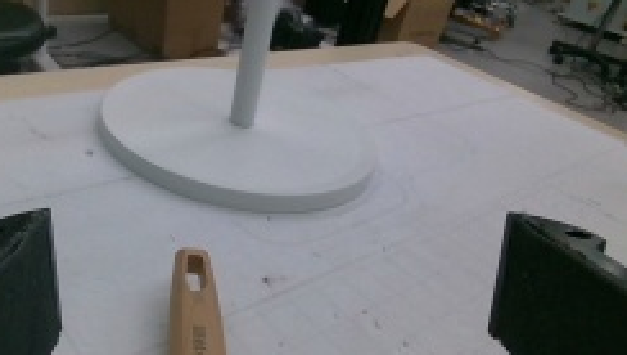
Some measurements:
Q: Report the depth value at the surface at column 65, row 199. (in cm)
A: 30.7 cm or so.
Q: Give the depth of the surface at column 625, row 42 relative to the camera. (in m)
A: About 4.244 m from the camera.
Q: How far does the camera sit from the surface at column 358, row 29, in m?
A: It's about 1.596 m away.
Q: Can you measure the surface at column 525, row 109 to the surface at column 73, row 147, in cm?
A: Around 49.8 cm.
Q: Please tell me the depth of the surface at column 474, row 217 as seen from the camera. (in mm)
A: 412 mm.
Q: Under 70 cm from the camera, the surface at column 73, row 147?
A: yes
